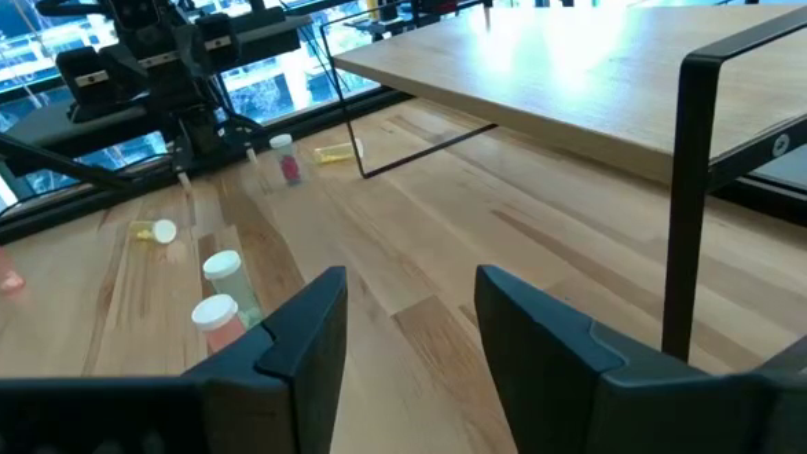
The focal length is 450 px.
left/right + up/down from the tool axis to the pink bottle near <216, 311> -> 4 inches left; 4 inches down
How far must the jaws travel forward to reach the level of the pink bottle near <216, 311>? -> around 5 inches
